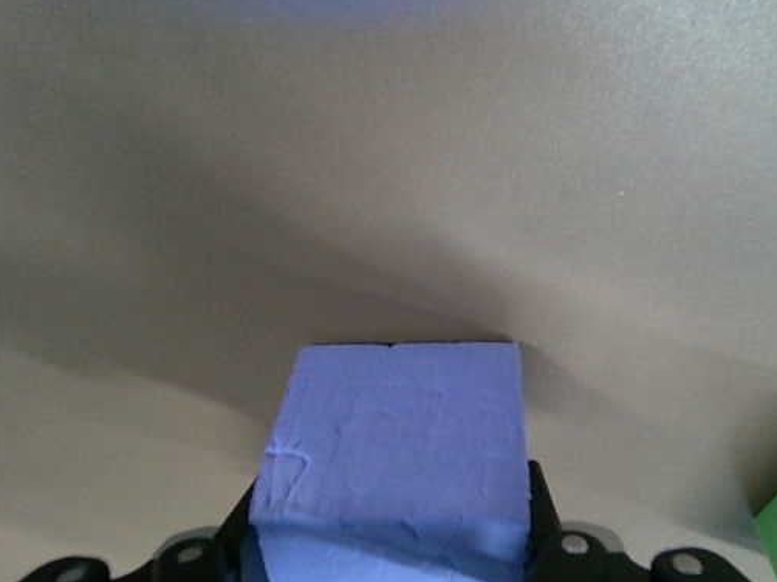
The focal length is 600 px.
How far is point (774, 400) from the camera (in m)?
0.172
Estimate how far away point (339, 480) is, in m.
0.129
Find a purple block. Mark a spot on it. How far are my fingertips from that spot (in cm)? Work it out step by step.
Where the fingertips would meet: at (402, 485), depth ≈ 16.4 cm
Purple block: at (392, 513), depth ≈ 12.2 cm
Ahead = object depth - fingertip depth = 12.2 - 16.4 = -4.2 cm
Right of the fingertips ≈ 0.1 cm
Down from the fingertips ≈ -1.0 cm
Straight-line distance = √(ahead² + right² + down²) = √((-4.2)² + 0.1² + (-1.0)²) = 4.3 cm
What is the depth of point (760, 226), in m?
0.147
